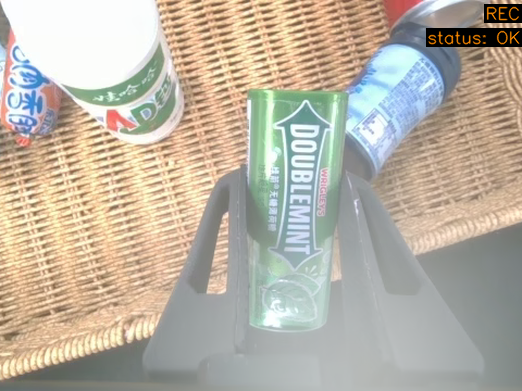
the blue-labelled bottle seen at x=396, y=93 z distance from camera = 18.4 centimetres
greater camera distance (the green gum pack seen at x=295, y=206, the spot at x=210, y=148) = the spot at x=210, y=148
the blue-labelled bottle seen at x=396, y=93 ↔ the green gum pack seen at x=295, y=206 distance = 11.2 centimetres
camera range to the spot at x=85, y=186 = 22.3 centimetres
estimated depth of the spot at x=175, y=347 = 6.7 centimetres
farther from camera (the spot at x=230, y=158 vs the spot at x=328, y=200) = the spot at x=230, y=158
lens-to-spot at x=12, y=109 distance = 19.5 centimetres
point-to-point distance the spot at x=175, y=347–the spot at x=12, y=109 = 19.3 centimetres
